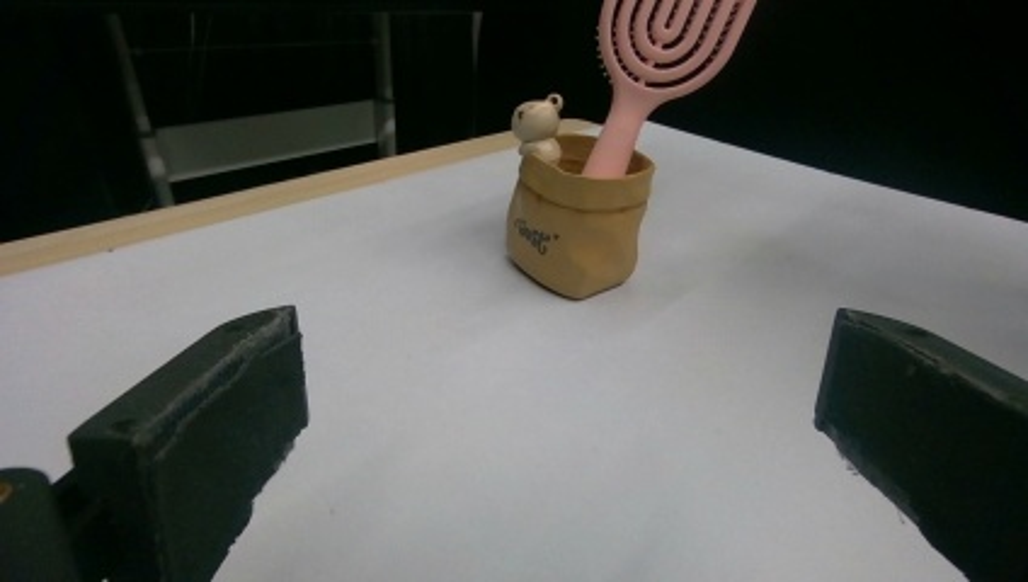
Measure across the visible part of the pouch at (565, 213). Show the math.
Actual size ≈ 7.8 cm
Edge pixels: (510, 202), (638, 229)
Size in pixels = √((638 − 510)² + (229 − 202)²) = 131 px
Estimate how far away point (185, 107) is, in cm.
144.5
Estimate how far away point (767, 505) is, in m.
0.21
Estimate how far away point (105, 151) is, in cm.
123.3
